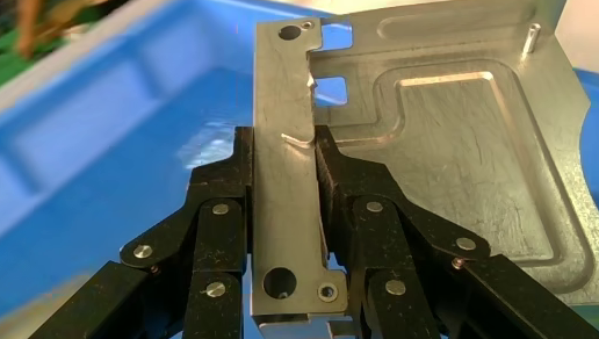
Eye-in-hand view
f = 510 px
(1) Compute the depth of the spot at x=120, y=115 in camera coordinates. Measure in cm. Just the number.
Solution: 38.1
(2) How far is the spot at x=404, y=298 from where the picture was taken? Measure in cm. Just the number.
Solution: 9.6
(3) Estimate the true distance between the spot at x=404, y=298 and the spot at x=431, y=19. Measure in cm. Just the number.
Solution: 13.3
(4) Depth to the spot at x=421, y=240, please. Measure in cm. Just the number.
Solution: 11.4
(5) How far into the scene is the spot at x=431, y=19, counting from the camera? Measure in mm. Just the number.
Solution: 196
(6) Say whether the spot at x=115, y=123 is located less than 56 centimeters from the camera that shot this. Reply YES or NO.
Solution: YES
